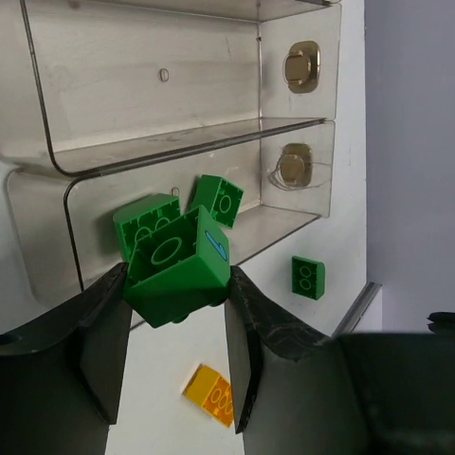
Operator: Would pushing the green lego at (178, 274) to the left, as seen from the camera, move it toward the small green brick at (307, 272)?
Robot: no
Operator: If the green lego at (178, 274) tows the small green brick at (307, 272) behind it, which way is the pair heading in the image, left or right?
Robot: left
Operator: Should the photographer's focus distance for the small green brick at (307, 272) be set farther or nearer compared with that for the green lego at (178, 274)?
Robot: farther
